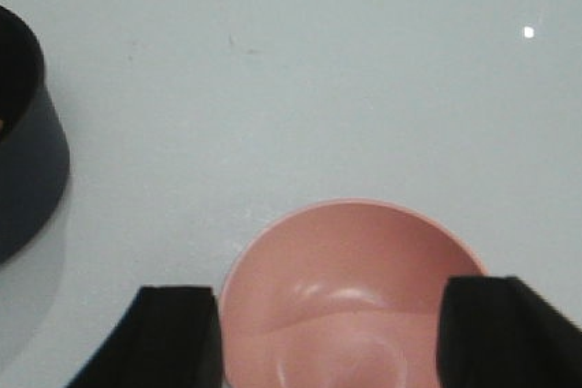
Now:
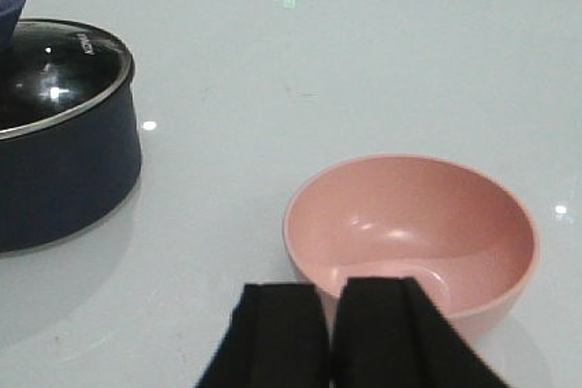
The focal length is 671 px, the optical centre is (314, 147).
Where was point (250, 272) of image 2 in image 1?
hidden
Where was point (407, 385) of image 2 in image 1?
on the gripper
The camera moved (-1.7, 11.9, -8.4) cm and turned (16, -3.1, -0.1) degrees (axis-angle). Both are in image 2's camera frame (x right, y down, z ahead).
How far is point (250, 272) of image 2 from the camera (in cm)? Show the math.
Same point in image 1: hidden, so can't triangulate
Depth by eye ~ 41.0 cm
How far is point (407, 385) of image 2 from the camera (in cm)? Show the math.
Same point in image 1: it moves with the camera, so can't triangulate
Depth by eye ~ 8.7 cm
